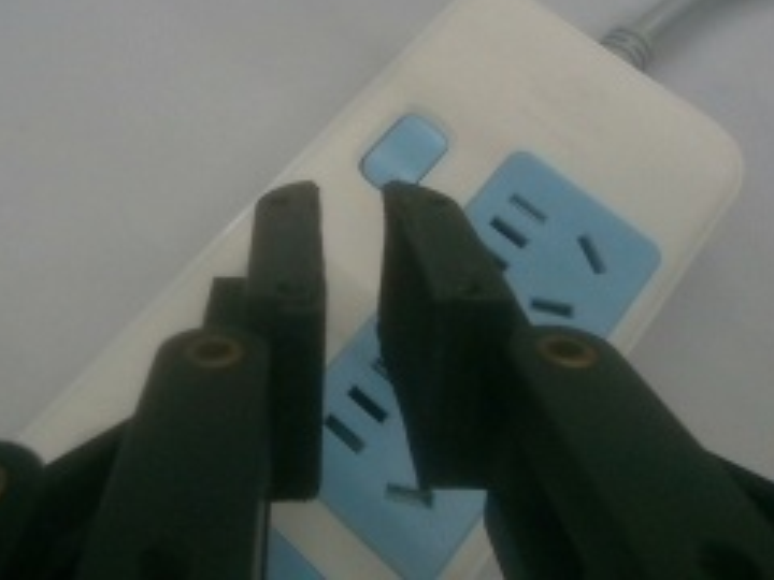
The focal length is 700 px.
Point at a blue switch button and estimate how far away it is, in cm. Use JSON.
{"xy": [407, 153], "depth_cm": 14.0}
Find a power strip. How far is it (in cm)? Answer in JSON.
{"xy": [511, 117], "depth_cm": 14.3}
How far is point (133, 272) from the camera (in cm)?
15.7
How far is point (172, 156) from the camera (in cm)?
16.9
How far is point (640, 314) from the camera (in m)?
0.128
